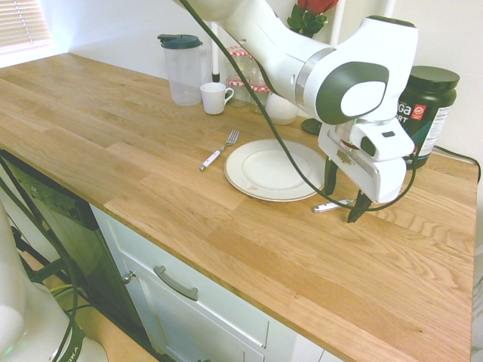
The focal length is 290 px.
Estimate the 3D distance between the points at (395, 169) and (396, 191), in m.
0.043
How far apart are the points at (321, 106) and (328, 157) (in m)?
0.238
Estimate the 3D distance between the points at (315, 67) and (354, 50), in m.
0.051
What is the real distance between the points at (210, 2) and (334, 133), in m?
0.366
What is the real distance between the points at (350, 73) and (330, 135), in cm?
22.0
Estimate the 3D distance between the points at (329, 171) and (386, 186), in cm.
16.4
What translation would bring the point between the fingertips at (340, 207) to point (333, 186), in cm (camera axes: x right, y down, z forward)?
-1.0, -4.2, 1.6
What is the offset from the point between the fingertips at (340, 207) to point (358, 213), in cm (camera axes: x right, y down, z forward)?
1.3, 0.6, -6.2
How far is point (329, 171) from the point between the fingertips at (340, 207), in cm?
7.7
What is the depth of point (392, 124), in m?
0.449
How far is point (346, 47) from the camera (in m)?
0.373
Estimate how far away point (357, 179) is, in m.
0.504
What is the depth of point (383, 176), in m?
0.436
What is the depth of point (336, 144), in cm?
54.4
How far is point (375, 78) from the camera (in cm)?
36.0
